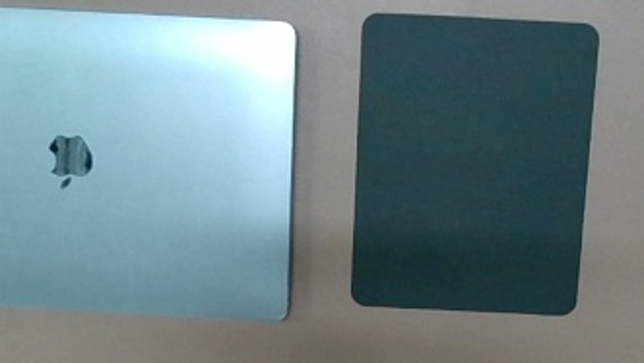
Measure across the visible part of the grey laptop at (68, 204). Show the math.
Physical size ≈ 20.9 cm
Endpoints: (63, 308), (78, 13)
Size in the image = √((78 - 63)² + (308 - 13)²) = 295 px
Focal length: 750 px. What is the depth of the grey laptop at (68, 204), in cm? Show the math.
Distance = focal length · physical size / size in the image = 750 · 20.9 / 295 = 53.1 cm
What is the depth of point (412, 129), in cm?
52.7
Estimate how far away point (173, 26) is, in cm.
50.9
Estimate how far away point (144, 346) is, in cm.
55.3
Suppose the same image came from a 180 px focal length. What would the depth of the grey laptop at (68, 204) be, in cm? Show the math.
Distance = focal length · physical size / size in the image = 180 · 20.9 / 295 = 12.8 cm
